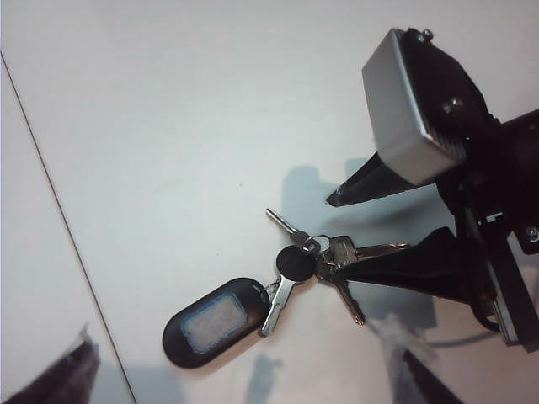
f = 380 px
Input: find the forward offset of the black fob seen at (x=216, y=322) from the fingertips along the tool axis
Use cm. A rough figure will do. Just the number.
Output: 10
Input: Looking at the image, how far left or right of the fingertips is the black fob seen at (x=216, y=322) in cm? A rough figure will do. Just the number. Positive means right.
Output: -3
